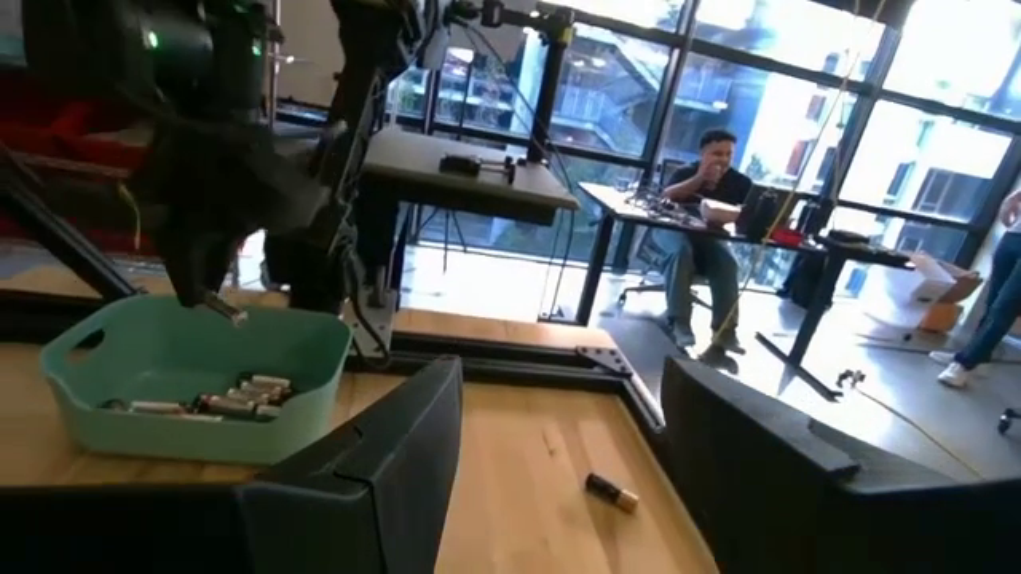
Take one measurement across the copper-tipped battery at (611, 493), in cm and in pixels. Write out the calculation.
True size ≈ 4.7 cm
Edges: (585, 480), (635, 505)
Size in pixels = sqrt((635 - 585)^2 + (505 - 480)^2) = 56 px
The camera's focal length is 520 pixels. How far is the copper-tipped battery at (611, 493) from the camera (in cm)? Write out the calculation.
Depth = focal length * true size / size in pixels = 520 * 4.7 / 56 = 43.6 cm
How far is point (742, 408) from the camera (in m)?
0.08
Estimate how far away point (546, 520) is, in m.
0.42
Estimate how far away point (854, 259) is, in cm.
256.1
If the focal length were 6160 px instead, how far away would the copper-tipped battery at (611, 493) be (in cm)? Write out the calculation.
Depth = focal length * true size / size in pixels = 6160 * 4.7 / 56 = 517.0 cm
